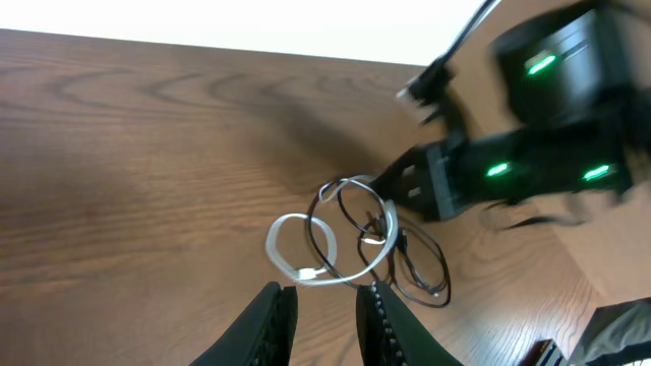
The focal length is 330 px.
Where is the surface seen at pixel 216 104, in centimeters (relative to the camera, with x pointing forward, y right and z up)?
(53.3, -18.0, 12.8)

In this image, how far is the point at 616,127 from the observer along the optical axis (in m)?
0.204

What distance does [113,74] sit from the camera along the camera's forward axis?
46.5cm

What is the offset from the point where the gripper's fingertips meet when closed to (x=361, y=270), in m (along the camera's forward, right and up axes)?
(0.414, 0.053, -0.101)

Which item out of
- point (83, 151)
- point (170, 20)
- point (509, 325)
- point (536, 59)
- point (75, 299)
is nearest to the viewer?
point (536, 59)

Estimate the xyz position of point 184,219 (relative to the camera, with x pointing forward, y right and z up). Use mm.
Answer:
(413, -179, -45)

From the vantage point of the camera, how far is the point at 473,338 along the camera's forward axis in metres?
0.557

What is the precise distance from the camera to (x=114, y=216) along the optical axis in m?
0.374

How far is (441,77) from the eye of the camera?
11.77 inches

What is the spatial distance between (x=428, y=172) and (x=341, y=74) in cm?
54.6

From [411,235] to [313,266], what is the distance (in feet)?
0.724

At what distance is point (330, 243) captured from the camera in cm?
50.6

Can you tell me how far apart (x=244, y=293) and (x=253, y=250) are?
0.188 ft

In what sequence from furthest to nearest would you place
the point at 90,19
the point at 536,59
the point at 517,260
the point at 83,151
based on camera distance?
the point at 517,260 > the point at 90,19 > the point at 83,151 > the point at 536,59

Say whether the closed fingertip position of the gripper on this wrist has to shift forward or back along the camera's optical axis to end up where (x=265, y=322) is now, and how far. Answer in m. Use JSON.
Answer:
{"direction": "back", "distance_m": 0.024}

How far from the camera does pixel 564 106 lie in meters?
0.201

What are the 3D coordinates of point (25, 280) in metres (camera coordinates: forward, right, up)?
(0.308, -0.284, -0.091)

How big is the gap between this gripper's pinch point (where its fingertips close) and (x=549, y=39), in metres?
0.204

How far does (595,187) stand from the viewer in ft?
0.740

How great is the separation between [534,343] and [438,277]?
0.249 metres

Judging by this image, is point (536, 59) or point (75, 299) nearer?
point (536, 59)

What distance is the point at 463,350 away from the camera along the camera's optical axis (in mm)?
532

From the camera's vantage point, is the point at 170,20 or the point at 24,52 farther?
the point at 170,20

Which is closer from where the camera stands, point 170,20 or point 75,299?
point 75,299

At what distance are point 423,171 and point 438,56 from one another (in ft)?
2.838

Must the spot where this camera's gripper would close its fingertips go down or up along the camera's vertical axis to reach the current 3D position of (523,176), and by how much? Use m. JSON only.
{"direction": "up", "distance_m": 0.039}

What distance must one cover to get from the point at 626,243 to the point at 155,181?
103.5cm
